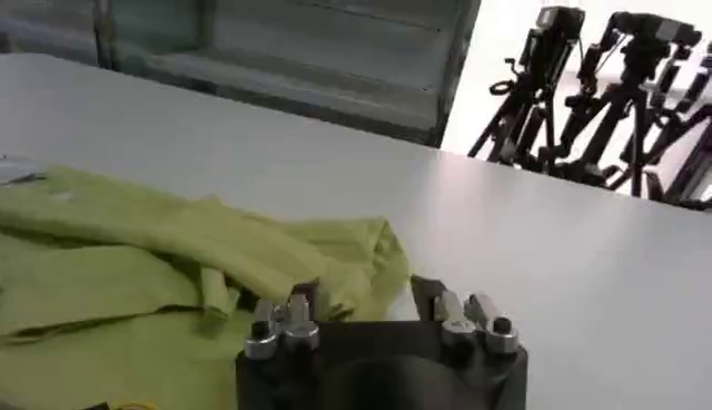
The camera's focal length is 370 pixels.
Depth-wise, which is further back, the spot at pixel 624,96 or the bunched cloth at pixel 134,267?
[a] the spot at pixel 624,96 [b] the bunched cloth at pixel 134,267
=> a
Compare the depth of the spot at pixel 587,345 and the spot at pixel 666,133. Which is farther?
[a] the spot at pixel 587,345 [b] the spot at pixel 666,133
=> b
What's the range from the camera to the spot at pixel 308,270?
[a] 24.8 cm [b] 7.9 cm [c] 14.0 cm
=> a
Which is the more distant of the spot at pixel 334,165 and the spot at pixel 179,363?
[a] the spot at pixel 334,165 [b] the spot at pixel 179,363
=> a
